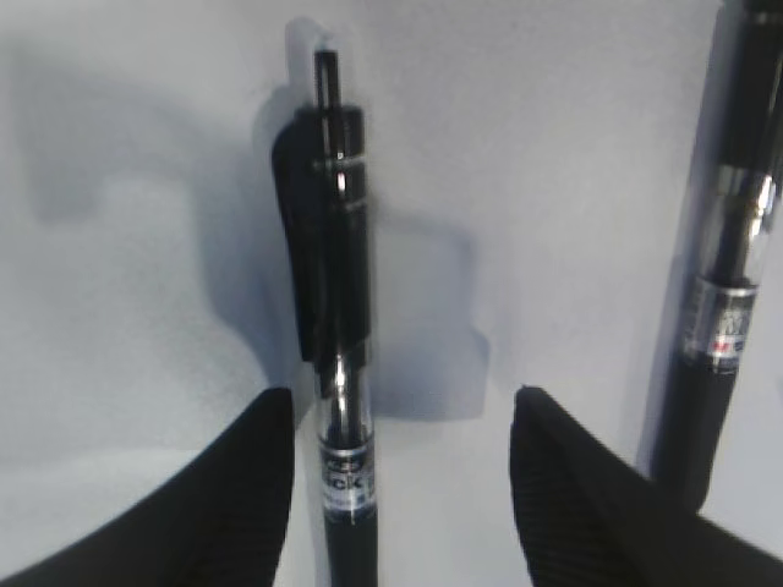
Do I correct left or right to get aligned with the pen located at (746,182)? Right.
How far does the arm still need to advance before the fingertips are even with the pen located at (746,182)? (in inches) About 0.5 inches.
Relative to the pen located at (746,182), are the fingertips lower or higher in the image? Lower.
